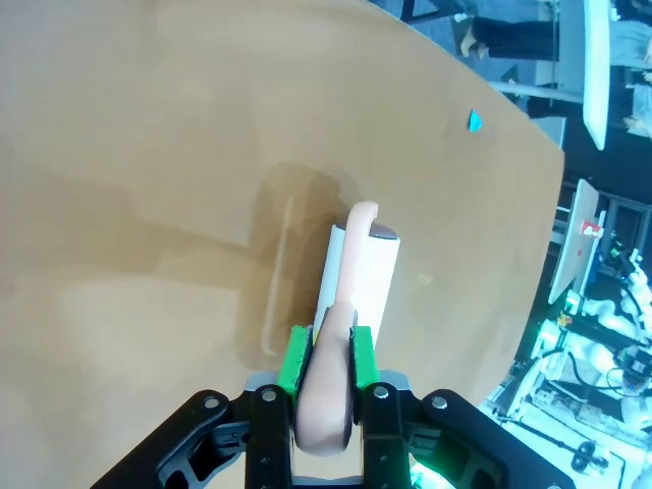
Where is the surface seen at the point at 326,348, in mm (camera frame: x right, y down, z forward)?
(1, 38, 139)

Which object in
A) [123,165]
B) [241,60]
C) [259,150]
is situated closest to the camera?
[123,165]

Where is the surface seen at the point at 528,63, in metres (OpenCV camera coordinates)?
(1.651, -1.517, 2.399)

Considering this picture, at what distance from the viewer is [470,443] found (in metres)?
0.09

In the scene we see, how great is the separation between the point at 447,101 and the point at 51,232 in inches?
12.45

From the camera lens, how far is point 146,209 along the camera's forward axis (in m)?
0.16

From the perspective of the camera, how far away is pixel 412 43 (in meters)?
0.25

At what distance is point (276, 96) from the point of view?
18.8cm

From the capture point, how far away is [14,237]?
116 millimetres

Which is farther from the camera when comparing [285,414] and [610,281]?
[610,281]

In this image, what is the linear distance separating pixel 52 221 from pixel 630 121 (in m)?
2.62

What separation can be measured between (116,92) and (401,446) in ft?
0.55

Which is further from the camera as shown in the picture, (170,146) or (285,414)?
(170,146)

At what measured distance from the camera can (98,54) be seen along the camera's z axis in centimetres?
12.0

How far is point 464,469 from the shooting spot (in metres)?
0.09

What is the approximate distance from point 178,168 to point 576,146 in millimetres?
4795

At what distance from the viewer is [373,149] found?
254mm

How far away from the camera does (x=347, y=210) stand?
0.25 metres

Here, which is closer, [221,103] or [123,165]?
[123,165]

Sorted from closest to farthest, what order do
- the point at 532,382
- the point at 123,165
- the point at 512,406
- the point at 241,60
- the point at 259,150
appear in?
the point at 123,165 < the point at 241,60 < the point at 259,150 < the point at 512,406 < the point at 532,382

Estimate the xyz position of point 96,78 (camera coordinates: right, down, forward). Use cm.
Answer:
(-9.7, -7.3, 12.3)

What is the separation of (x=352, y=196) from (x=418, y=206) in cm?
8.7

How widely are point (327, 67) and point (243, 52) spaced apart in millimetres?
59
